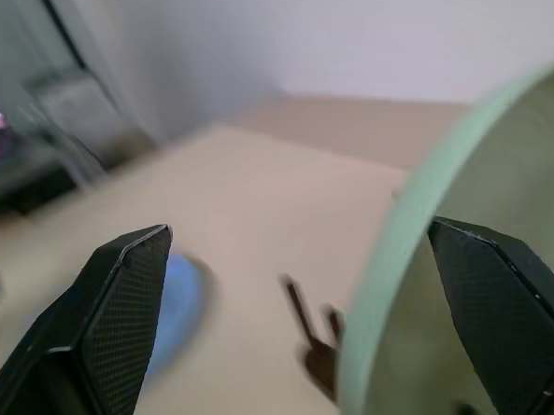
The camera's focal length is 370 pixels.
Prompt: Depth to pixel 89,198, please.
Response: 787 mm

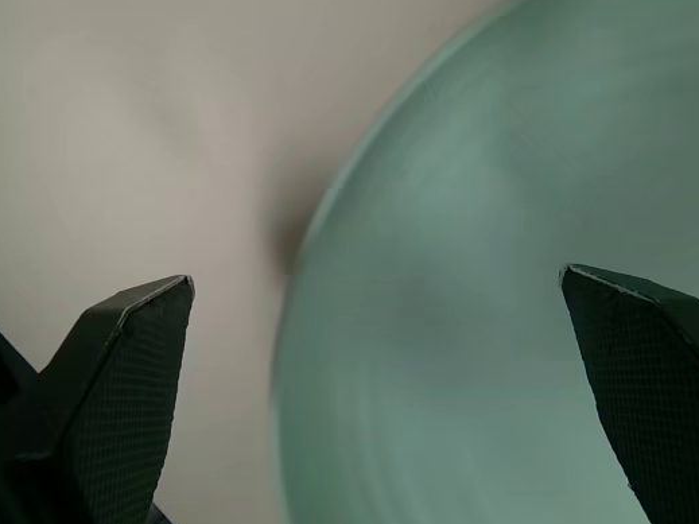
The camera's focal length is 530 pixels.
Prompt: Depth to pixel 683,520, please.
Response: 71 mm

